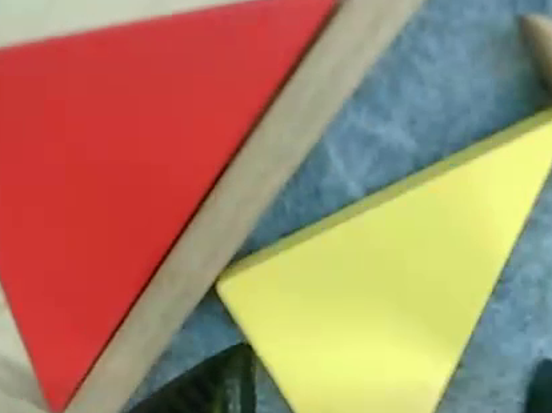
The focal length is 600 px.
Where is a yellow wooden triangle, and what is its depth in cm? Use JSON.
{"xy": [399, 316], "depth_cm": 10.9}
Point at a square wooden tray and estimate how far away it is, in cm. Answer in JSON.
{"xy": [292, 116], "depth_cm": 10.0}
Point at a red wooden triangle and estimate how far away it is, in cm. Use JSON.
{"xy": [107, 156], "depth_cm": 10.2}
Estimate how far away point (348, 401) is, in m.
0.116
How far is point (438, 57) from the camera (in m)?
0.103
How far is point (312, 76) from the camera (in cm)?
9.8
